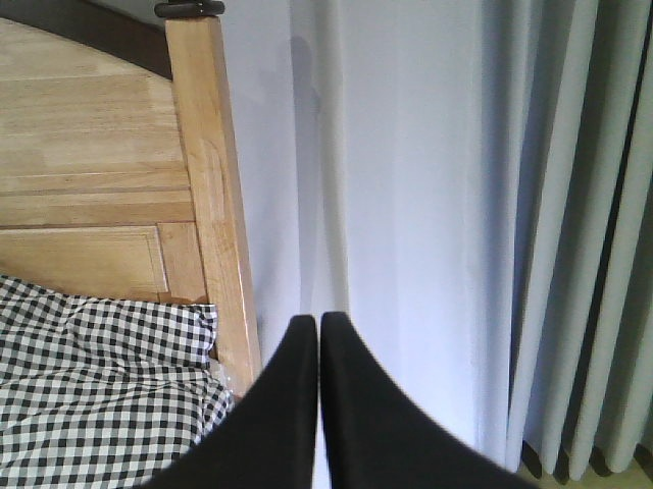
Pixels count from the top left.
(1) Estimate how far from the lens pixel (625, 119) is.
Solution: 33.4 inches.
(2) How much distance lies between the bedpost seen at (219, 204) and the curtains seen at (429, 204), point to point?
Solution: I get 13.6 inches.
(3) What's the straight distance from the bedding seen at (102, 397) over to pixel (205, 169)?
Solution: About 13.5 inches.
(4) In this picture, how far from the camera is pixel (584, 331)?
Solution: About 39.6 inches from the camera.
(5) Depth-wise, which is further back, the bedding seen at (102, 397) or the curtains seen at (429, 204)?
Solution: The more distant is the curtains.
(6) If I'm looking through this camera, how far away is the bedpost seen at (219, 204)?
Solution: Approximately 29.8 inches.
(7) Depth estimate for pixel (205, 169), please.
Solution: About 29.1 inches from the camera.
(8) Give the depth of pixel (635, 168) relative to the camera.
Solution: That's 34.2 inches.
